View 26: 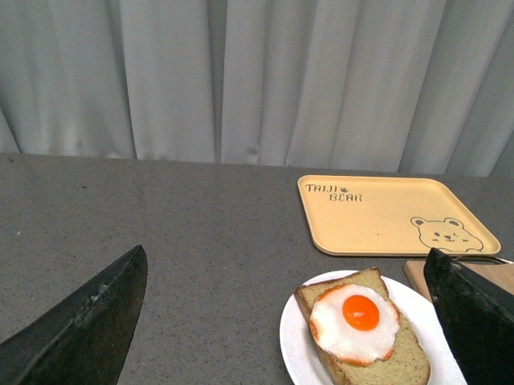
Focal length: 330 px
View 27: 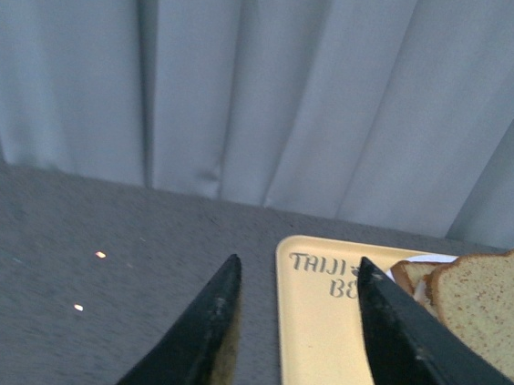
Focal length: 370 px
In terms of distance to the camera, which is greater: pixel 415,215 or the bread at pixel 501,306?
Pixel 415,215 is the farther one.
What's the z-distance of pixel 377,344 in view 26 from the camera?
About 13 inches from the camera.
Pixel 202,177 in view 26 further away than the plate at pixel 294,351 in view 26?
yep
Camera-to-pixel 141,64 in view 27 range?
Pixel 141,64 in view 27 sits about 15 inches away.
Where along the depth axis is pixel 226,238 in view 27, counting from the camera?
It's roughly 16 inches from the lens.
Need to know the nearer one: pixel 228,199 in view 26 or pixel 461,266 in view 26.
pixel 461,266 in view 26
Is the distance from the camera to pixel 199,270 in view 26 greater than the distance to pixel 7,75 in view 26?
nope
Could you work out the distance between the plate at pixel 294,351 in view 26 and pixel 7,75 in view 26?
I'd say 28 inches.
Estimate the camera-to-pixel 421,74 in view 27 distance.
I'd estimate 14 inches.
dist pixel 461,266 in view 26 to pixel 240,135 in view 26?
Around 25 inches, point to point.
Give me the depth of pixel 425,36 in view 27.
It's roughly 13 inches from the lens.
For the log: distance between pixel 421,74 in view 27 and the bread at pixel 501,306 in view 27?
I'd say 9 inches.
